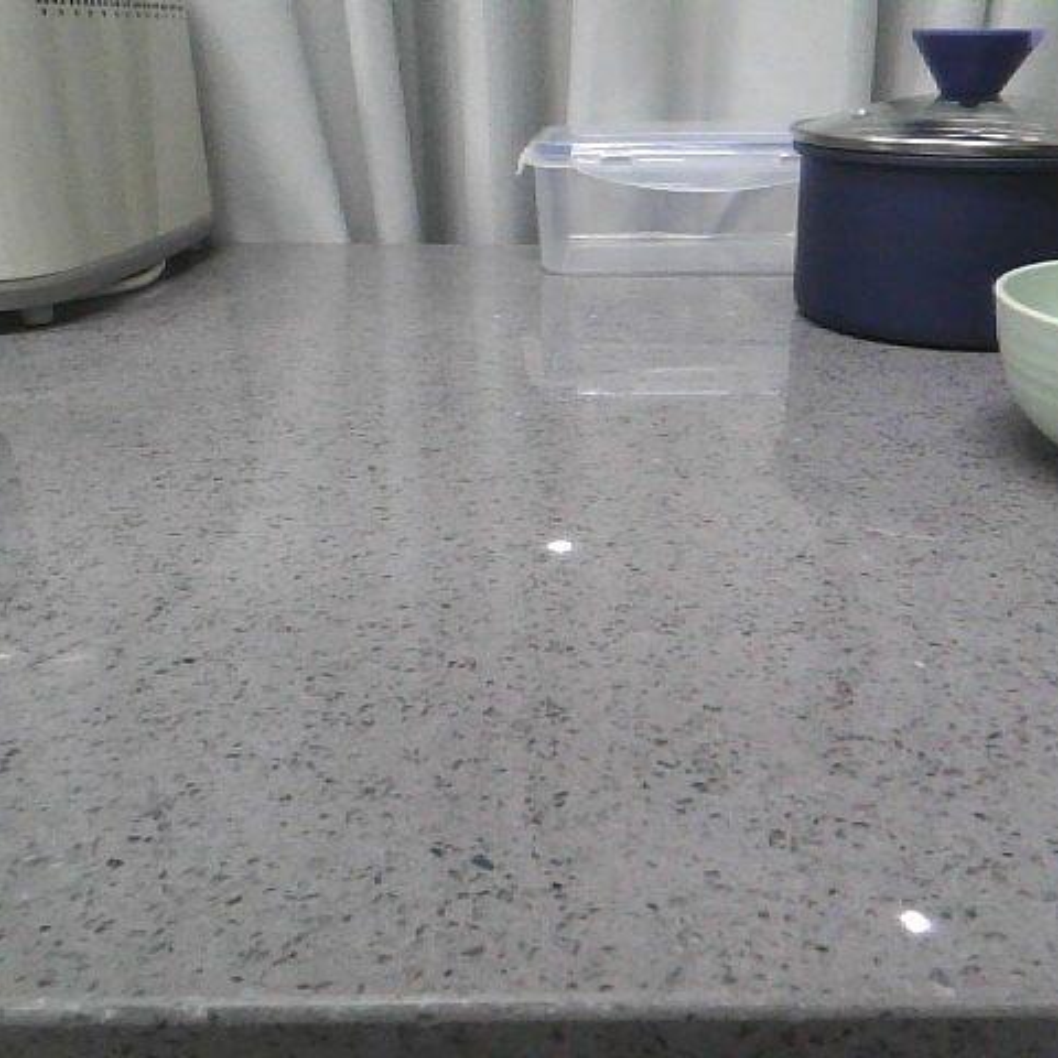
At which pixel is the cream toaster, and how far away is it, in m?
(69, 162), 0.519 m
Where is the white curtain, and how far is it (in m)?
(333, 122), 0.788 m
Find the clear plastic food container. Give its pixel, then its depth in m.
(567, 164), 0.619 m
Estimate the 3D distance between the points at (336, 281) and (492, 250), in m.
0.112
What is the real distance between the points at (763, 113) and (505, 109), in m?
0.177
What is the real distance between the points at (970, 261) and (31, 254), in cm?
43.2
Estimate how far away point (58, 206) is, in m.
0.514
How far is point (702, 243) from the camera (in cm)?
81.5
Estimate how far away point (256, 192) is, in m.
0.737
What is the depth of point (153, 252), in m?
0.599
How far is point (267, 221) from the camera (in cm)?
74.3
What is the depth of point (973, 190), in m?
0.468
